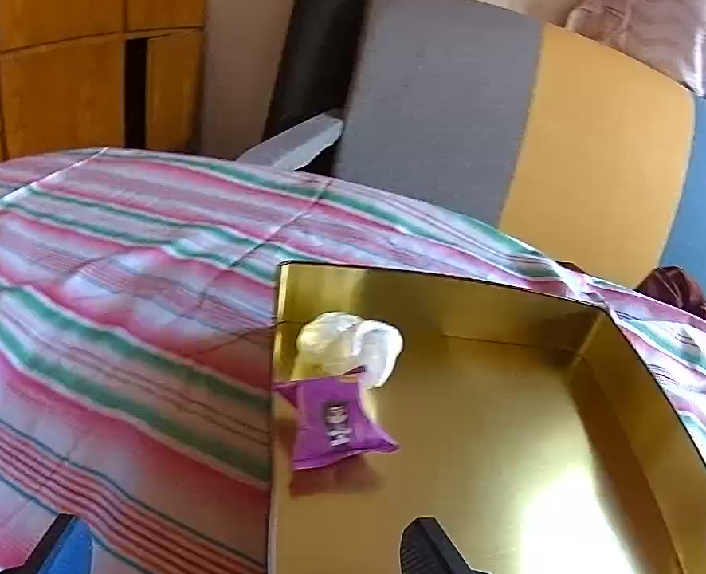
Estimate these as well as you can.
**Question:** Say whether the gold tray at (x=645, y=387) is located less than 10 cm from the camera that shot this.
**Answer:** no

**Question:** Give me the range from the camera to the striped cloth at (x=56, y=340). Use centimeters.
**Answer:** 29.3 cm

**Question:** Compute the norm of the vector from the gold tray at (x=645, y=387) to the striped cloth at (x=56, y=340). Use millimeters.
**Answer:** 429 mm

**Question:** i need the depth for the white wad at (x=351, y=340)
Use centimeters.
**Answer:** 29.9 cm

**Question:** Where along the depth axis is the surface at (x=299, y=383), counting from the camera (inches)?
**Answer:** 10.3 in

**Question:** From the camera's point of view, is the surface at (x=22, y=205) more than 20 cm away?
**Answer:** yes

